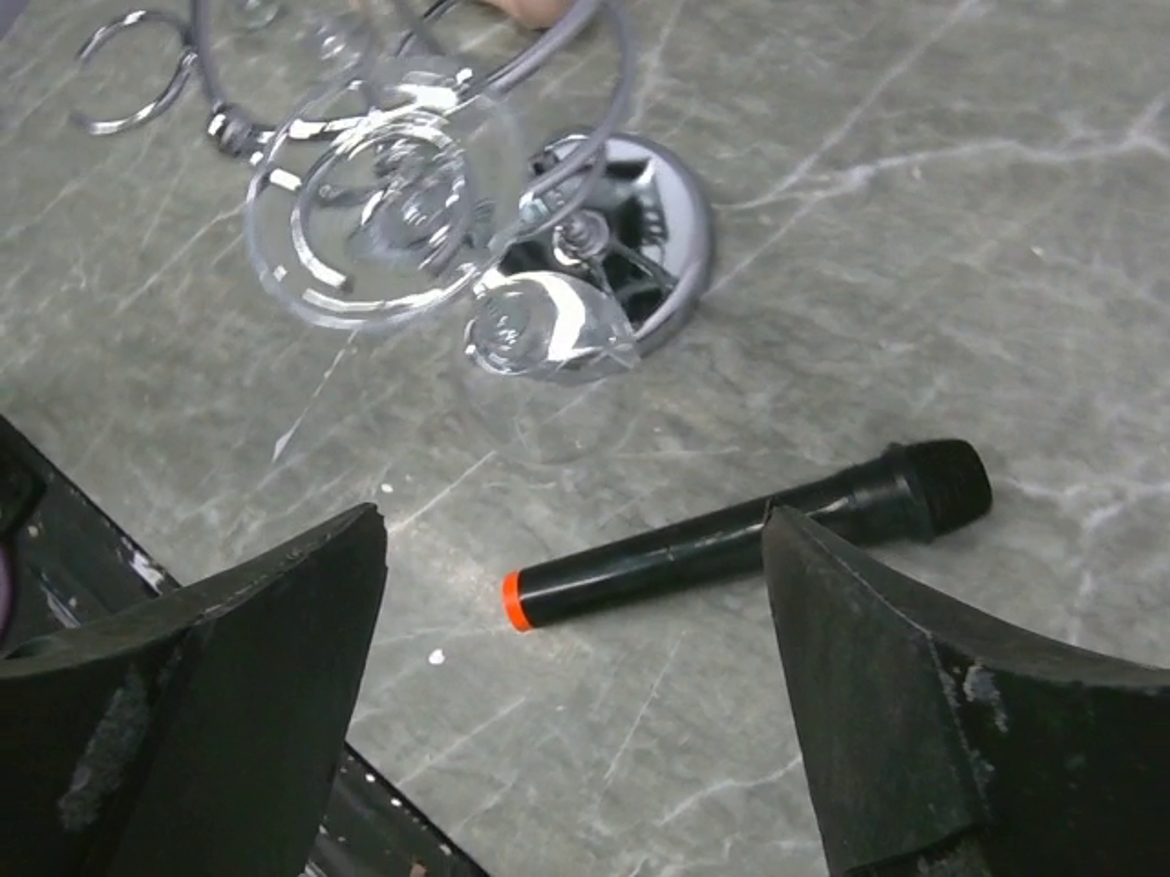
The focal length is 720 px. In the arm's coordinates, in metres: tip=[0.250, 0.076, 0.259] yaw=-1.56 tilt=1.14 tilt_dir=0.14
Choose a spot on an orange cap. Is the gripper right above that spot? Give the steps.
Orange cap: pixel (514, 607)
Going straight down, the gripper lands at: (711, 576)
Offset right in the picture ~ -0.101 m
Offset up in the picture ~ -0.015 m
Picture right, in the arm's axes = (cos(yaw), sin(yaw)) = (cos(-1.56), sin(-1.56)) = (0.011, -1.000)
Picture up, in the arm's axes = (-sin(yaw), cos(yaw)) = (1.000, 0.011)
Move = offset right * picture right + offset up * picture up = -0.101 * (0.011, -1.000) + (-0.015) * (1.000, 0.011) = (-0.016, 0.101) m
Goal = tip + move = (0.250, 0.076) + (-0.016, 0.101) = (0.234, 0.177) m
Length of the move = sqrt((-0.016)**2 + 0.101**2) = 0.102 m
Lined up (within 0.02 m)? 0.102 >= 0.02, so no
